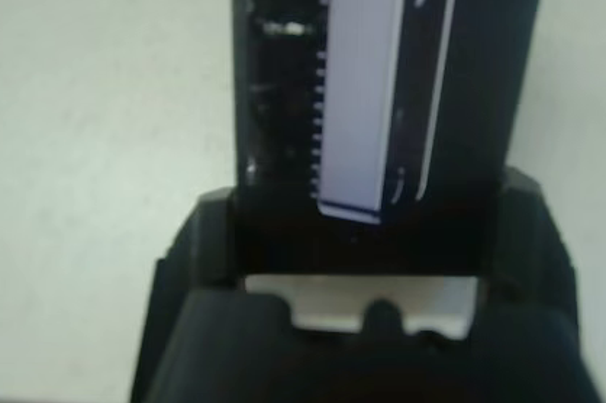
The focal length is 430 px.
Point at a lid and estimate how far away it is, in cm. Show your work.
Position in the image: (389, 48)
Edges: (235, 63), (525, 63)
Size in pixels = 525 − 235 = 290 px
True size ≈ 6.0 cm
Depth = focal length × true size ÷ size in pixels = 430 × 6.0 ÷ 290 = 8.9 cm
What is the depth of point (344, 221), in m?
0.094
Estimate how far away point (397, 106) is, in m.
0.089
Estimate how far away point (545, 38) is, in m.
0.152
